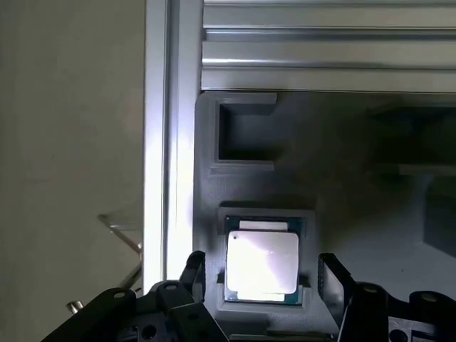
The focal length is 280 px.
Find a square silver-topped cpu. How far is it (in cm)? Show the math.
Location: (261, 258)
Opposite edges: (226, 261), (298, 263)
Span in pixels = sqrt((298 - 226)^2 + (263 - 261)^2) = 72 px
True span: about 4.1 cm
Distance from the camera = focal length * true span / span in pixels = 280 * 4.1 / 72 = 15.9 cm
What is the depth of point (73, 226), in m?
1.012
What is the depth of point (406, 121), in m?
0.166
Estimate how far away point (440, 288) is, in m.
0.173
